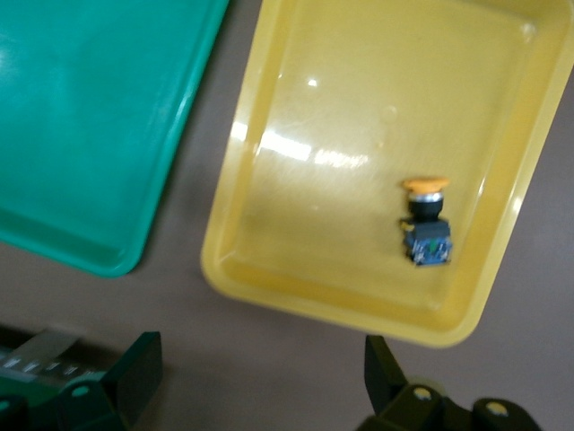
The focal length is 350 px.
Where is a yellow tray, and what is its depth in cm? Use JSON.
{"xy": [368, 94], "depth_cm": 31.8}
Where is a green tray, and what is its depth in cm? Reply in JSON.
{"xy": [100, 76], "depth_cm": 31.1}
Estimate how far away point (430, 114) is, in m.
0.323
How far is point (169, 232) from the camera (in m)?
0.332
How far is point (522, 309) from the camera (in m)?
0.353
